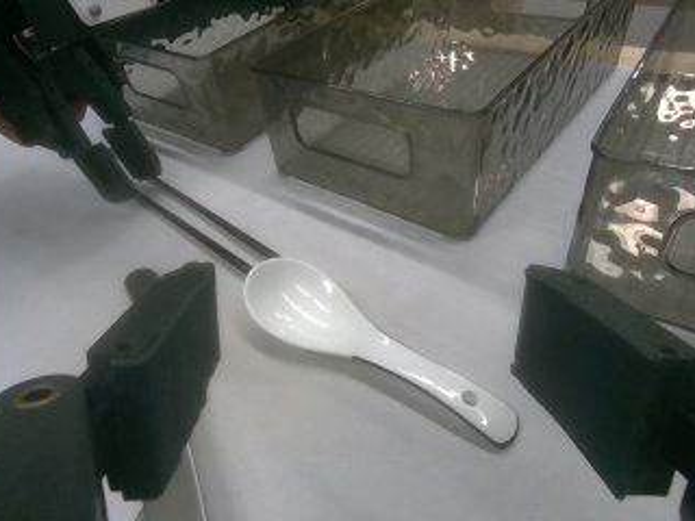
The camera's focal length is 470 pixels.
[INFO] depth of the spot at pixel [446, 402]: 190 millimetres
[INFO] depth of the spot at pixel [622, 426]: 75 millimetres
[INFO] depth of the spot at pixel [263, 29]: 337 millimetres
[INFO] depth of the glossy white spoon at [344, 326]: 225 millimetres
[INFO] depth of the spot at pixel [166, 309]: 76 millimetres
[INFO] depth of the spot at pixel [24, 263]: 291 millimetres
